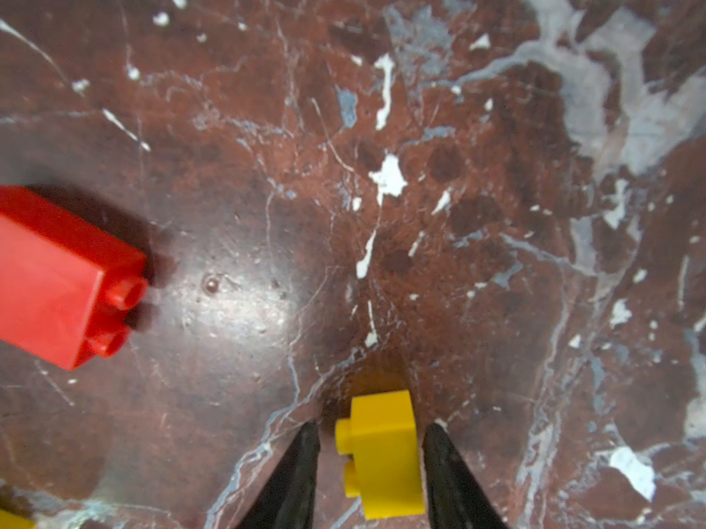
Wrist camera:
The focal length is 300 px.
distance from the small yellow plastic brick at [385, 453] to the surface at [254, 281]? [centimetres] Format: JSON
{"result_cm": 6.2}
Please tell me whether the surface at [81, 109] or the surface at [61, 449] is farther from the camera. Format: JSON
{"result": "surface at [61, 449]"}
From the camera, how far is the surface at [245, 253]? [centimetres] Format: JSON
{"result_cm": 9.1}
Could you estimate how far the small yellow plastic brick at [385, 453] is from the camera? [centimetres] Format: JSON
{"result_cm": 8.7}
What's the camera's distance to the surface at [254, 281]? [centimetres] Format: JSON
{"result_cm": 9.3}
